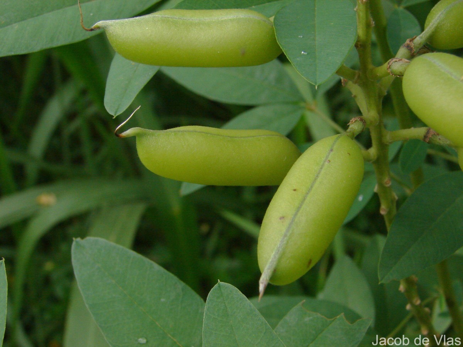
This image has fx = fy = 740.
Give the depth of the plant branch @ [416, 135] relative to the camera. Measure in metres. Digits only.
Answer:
0.164
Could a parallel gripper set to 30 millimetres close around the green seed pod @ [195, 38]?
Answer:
Yes.
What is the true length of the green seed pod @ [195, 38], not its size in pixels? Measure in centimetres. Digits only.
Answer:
4.1
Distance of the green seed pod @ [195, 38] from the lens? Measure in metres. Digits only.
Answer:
0.161
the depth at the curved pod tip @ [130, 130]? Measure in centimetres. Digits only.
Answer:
16.0
